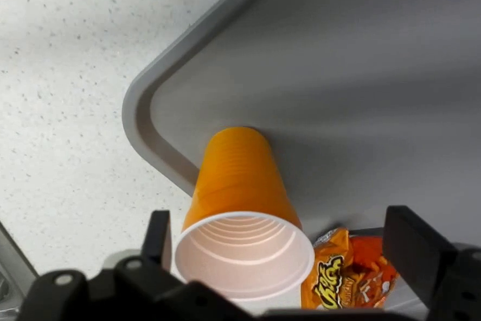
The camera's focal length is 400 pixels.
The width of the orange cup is 0.078 meters.
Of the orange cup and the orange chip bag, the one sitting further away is the orange chip bag.
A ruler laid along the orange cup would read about 0.112 meters.
